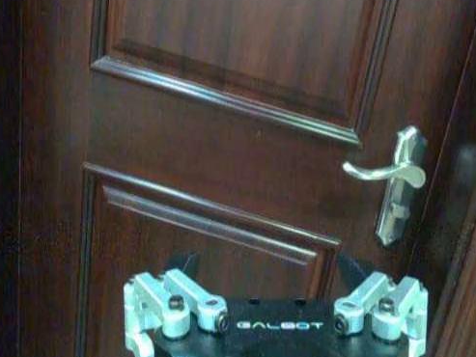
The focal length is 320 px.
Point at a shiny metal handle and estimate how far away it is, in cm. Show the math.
Location: (407, 172)
Edges: (343, 165), (425, 177)
Size in the image = sqrt((425 - 343)^2 + (177 - 165)^2) = 83 px
True size: about 11.4 cm
Depth = focal length * true size / size in the image = 320 * 11.4 / 83 = 44.0 cm
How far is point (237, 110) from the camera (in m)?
0.490
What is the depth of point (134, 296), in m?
0.158
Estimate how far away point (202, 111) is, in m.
0.494
